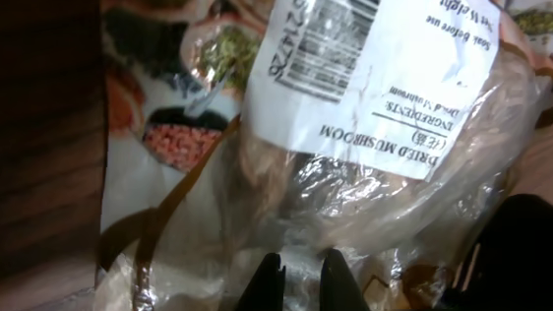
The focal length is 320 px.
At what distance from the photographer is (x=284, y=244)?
9.5 cm

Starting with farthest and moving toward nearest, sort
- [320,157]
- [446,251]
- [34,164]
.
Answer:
[446,251], [320,157], [34,164]

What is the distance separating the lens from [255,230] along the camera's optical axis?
0.09 metres

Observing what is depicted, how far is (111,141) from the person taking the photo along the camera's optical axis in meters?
0.07

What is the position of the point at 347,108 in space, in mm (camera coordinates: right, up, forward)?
(18, 12, 81)

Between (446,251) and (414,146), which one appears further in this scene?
(446,251)

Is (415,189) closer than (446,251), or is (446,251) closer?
(415,189)

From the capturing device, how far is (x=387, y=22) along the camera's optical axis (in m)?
0.07

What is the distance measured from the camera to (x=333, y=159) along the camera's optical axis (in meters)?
0.09

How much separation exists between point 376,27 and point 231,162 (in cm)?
4.8

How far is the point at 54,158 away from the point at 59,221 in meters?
0.01

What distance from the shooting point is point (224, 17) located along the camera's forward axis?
6.7cm

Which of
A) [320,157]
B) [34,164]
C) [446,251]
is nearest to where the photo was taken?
[34,164]

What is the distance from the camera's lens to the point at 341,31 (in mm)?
73

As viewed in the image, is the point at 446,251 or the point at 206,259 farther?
the point at 446,251

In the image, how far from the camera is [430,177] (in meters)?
0.10

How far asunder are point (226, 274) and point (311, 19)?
0.07 meters

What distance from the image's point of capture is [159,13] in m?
0.06

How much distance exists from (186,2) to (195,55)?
1.0 centimetres

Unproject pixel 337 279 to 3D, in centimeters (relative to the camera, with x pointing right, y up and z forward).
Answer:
(1.3, -2.7, 7.0)

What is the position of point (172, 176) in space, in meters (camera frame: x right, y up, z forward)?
(-0.025, -0.005, 0.077)

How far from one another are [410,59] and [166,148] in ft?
0.21
